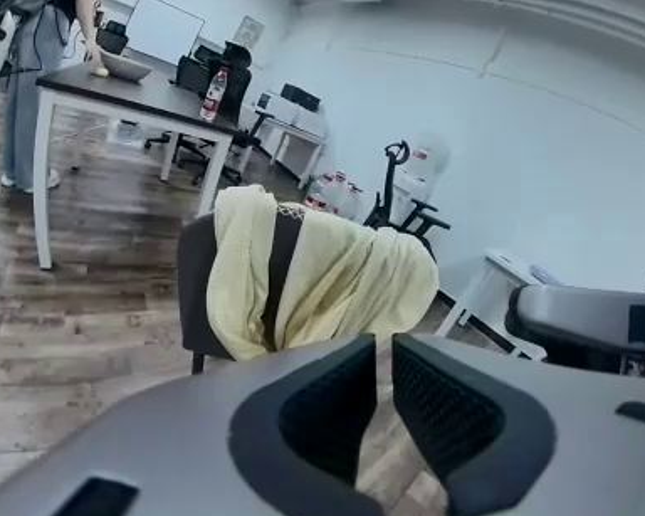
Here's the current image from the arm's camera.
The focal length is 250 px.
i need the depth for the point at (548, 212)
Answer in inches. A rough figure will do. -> About 55in.
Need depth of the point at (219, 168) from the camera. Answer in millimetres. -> I'd say 1091mm.
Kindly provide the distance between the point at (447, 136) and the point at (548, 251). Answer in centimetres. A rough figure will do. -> It comes to 134cm.
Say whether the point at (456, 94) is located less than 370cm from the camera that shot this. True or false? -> true
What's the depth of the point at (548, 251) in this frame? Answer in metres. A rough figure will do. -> Looks like 1.44m.
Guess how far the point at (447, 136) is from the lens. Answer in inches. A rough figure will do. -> That's 76in.
